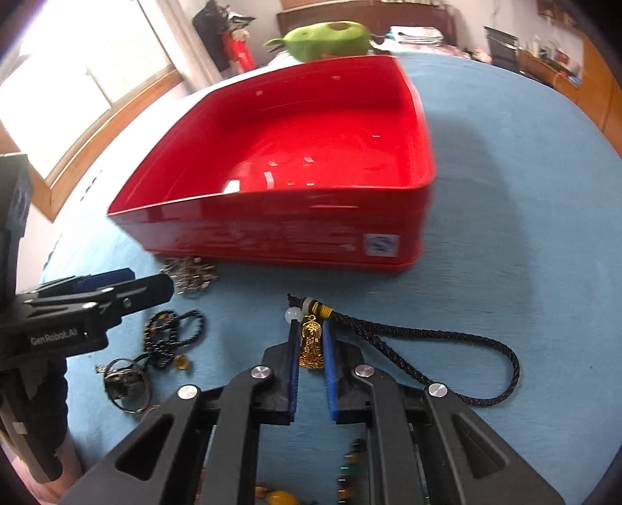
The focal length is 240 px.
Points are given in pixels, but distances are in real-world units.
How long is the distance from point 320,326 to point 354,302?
0.026 m

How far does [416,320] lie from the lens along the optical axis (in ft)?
0.375

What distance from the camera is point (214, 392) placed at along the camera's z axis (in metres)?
0.070

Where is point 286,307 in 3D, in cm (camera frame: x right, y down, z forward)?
(-1.4, 2.5, 13.6)

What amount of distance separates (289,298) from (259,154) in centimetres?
16.2

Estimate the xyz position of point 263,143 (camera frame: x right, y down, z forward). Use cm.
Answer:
(-5.1, -13.1, 23.2)

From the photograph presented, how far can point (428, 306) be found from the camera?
11.6cm

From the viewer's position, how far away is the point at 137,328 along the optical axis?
0.515ft

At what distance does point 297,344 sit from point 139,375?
0.144 metres

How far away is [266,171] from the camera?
0.669 feet

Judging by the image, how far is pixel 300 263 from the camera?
140 mm

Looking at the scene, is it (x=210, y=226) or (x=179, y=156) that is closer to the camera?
(x=210, y=226)

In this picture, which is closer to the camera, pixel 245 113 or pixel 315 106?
pixel 315 106

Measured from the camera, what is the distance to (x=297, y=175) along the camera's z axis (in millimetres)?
190

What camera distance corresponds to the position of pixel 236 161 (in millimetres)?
228

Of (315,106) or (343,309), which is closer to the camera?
(343,309)

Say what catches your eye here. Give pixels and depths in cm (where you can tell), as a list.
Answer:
- black cord (441,335)
- blue bed (505,233): 12.0 cm
- red tin (272,229): 11.1 cm

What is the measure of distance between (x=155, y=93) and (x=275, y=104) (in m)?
1.748
